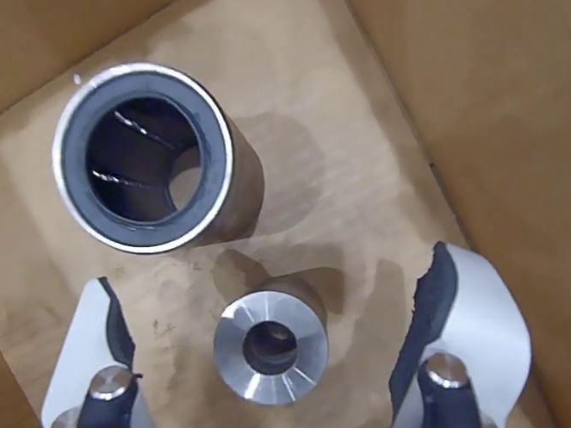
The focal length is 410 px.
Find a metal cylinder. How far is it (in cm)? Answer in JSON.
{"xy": [153, 169], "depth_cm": 15.8}
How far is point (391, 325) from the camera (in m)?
0.177
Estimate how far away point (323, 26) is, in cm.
16.9
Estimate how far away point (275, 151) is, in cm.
17.6
